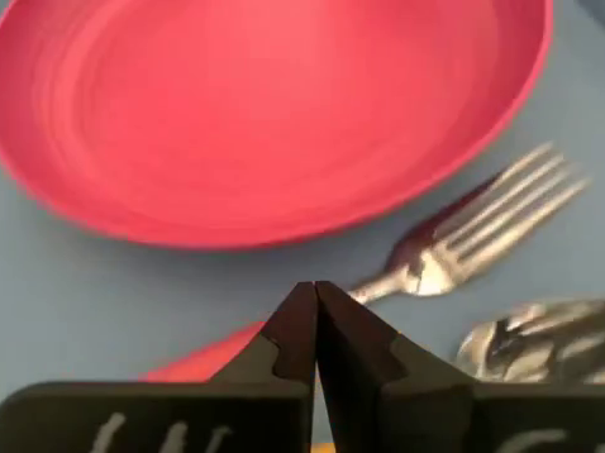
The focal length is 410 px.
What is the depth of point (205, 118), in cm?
18.7
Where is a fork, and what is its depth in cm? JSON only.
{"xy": [442, 254], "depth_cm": 14.5}
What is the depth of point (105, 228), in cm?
12.7
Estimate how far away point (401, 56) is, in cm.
18.5
